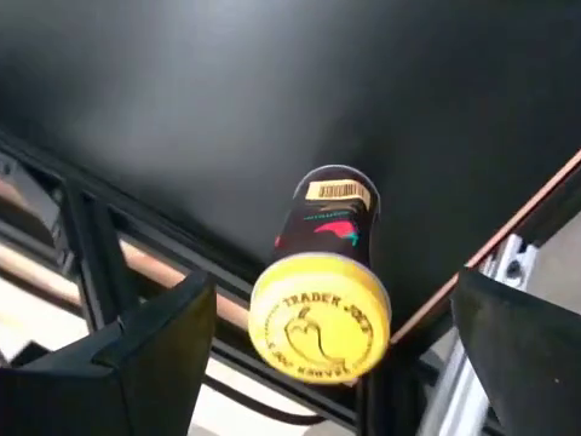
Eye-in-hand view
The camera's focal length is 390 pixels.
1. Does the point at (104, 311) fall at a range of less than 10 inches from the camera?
yep
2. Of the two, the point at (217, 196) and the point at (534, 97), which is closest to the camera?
the point at (534, 97)
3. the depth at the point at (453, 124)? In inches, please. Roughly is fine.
8 inches
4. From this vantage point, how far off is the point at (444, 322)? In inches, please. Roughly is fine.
10 inches
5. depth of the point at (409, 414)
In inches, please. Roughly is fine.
9 inches
